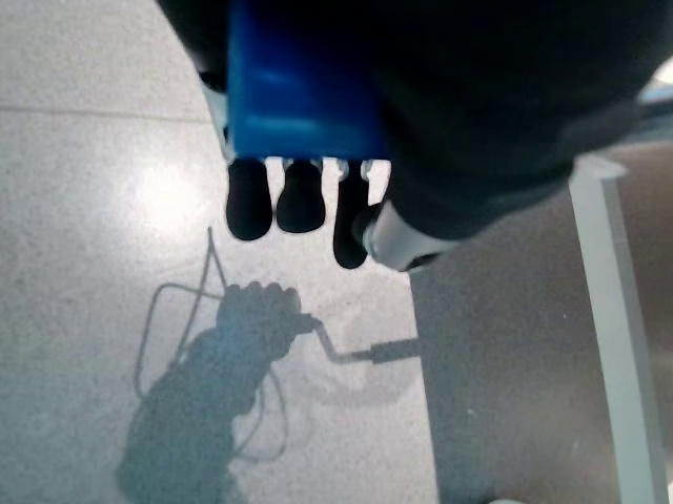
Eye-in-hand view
**Quick one: depth of the spot at pixel (365, 92)? Roughly is fine. Tell me briefly.**
The spot at pixel (365, 92) sits about 7 cm away.

**I want to know how far the spot at pixel (229, 163) is from the camera. Roughly is fine. Tell me briefly.**
About 13 cm from the camera.

**Report the depth value at the spot at pixel (205, 212). Roughly is fine. Tell me briefly.**
Roughly 36 cm from the viewpoint.

**Range to the spot at pixel (194, 259)? Roughly is fine. Tell me briefly.**
It's 35 cm away.

**i need the depth for the spot at pixel (265, 223)
Roughly is fine. Tell me briefly.**
It's about 13 cm away.

**For this image, determine the depth of the spot at pixel (293, 222). Roughly is fine. Tell me briefly.**
Roughly 14 cm.

**From the camera, how far is the spot at pixel (506, 292)? Roughly is fine. Tell me briefly.**
48 cm from the camera.

